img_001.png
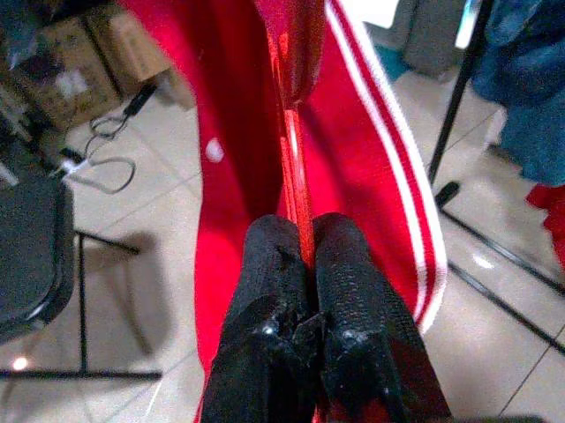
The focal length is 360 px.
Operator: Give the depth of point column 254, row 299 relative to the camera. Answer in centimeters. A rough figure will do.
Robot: 6
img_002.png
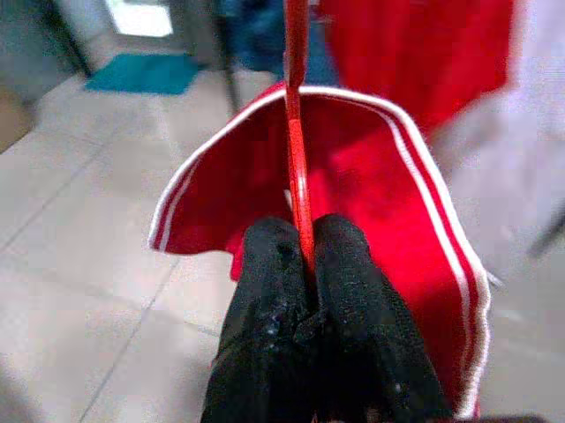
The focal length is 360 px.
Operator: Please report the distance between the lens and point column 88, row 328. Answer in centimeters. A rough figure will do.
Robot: 86
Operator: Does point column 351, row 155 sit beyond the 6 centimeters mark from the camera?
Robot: Yes.
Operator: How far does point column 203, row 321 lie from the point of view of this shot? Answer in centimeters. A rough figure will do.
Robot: 85
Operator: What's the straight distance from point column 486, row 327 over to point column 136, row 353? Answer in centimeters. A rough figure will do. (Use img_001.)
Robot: 84
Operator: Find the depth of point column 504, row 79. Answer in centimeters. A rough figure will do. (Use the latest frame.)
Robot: 47
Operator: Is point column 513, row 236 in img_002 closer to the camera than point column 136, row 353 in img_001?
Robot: Yes.
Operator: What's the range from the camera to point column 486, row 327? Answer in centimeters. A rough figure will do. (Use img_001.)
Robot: 81
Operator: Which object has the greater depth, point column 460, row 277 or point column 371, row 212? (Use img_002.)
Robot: point column 371, row 212
